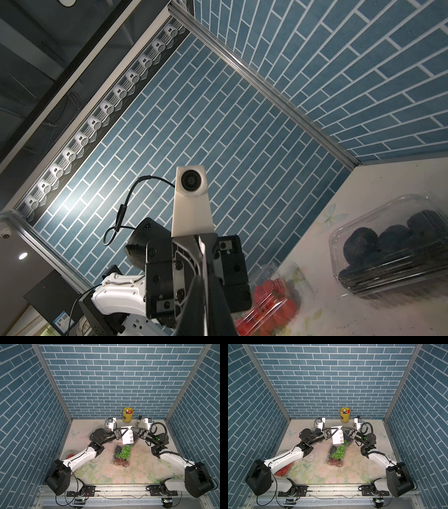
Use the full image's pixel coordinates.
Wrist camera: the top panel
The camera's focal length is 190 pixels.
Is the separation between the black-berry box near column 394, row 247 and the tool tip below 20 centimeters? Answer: nope
